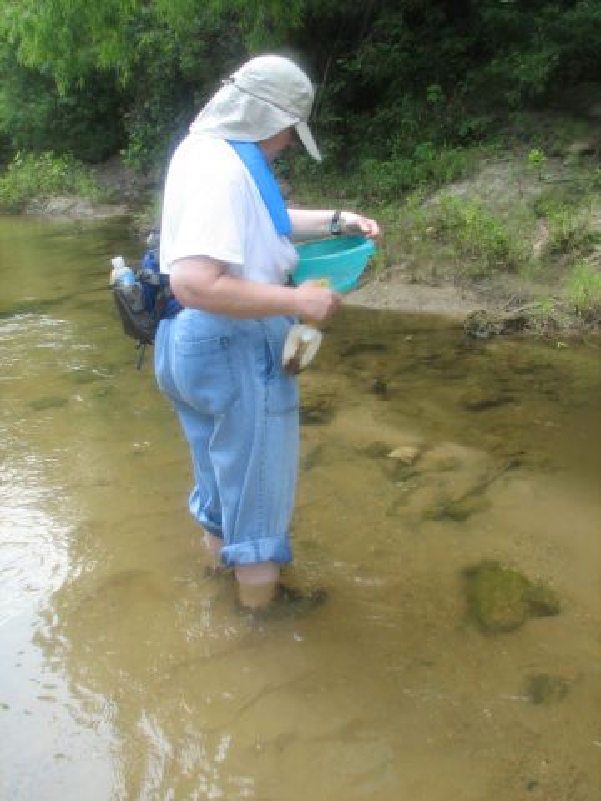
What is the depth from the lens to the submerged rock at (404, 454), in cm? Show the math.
Edges: (386, 455), (420, 455)
True span across the line of sight ≈ 16.2 cm
Apparent span = 420 - 386 = 34 px
Focal length ≈ 800 px
Distance from the camera = focal length × true span / apparent span = 800 × 16.2 / 34 = 381.2 cm
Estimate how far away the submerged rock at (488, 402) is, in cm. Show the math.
Edges: (463, 408), (513, 396)
True span across the line of sight ≈ 29.2 cm
Apparent span = √((513 - 463)² + (408 - 396)²) = 51 px
Distance from the camera = focal length × true span / apparent span = 800 × 29.2 / 51 = 458.0 cm
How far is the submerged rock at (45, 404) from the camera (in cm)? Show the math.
Edges: (28, 406), (67, 399)
True span across the line of sight ≈ 23.9 cm
Apparent span = √((67 - 28)² + (406 - 399)²) = 40 px
Distance from the camera = focal length × true span / apparent span = 800 × 23.9 / 40 = 478.0 cm
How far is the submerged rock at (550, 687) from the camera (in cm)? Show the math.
Edges: (525, 689), (568, 689)
True span across the line of sight ≈ 12.4 cm
Apparent span = 568 - 525 = 43 px
Distance from the camera = focal length × true span / apparent span = 800 × 12.4 / 43 = 230.7 cm
